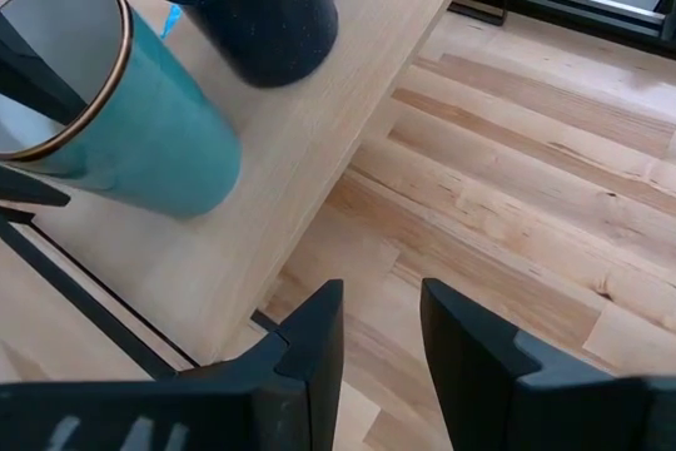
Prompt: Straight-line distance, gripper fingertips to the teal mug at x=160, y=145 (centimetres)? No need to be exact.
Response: 15 cm away.

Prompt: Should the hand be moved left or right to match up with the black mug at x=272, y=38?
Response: My answer: left.

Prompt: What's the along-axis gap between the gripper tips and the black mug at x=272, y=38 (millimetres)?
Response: About 169 mm along the axis.

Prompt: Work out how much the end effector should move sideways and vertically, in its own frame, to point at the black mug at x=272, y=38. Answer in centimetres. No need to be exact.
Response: It's 6 cm to the left and 8 cm up in the gripper's frame.

